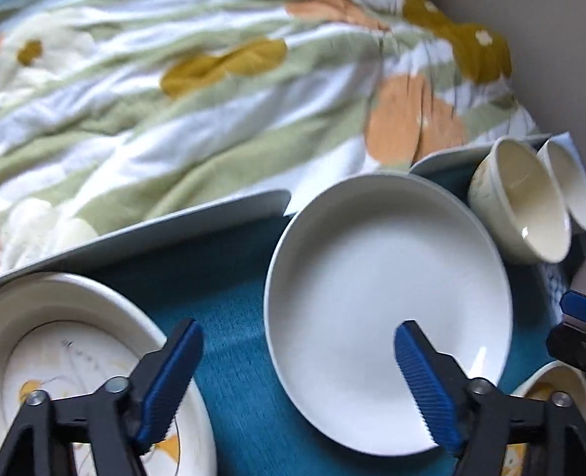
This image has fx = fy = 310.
Point [432, 173] vs the floral quilt near [149, 111]: is the first one nearer the camera?
yes

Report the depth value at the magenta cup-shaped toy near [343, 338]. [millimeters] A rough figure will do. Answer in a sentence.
I can't tell, because I don't see any magenta cup-shaped toy.

At which pixel can you see a plain white plate, and how far away, in millimeters?
[380, 298], 198 millimetres

What depth would a depth sensor at the camera report for point [238, 39] (millimeters)? A rough figure will do. Tell me briefly.
Estimated at 492 millimetres.

